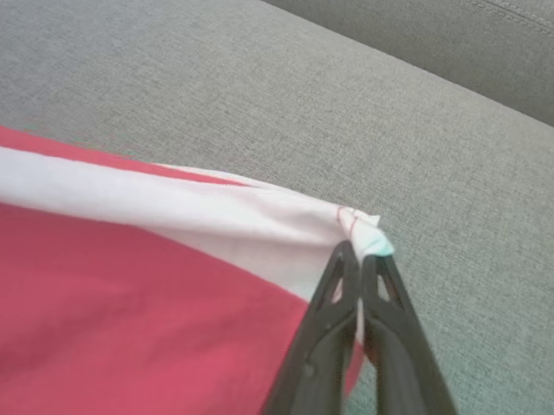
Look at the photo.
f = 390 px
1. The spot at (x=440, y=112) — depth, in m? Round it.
Roughly 0.22 meters from the viewpoint.
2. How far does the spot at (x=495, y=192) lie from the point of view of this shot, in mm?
About 189 millimeters from the camera.
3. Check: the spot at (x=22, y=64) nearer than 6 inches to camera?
No
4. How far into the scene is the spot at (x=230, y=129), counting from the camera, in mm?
About 214 millimeters from the camera.
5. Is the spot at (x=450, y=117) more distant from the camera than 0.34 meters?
No
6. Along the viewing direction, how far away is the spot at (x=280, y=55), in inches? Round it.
It's roughly 10 inches from the lens.
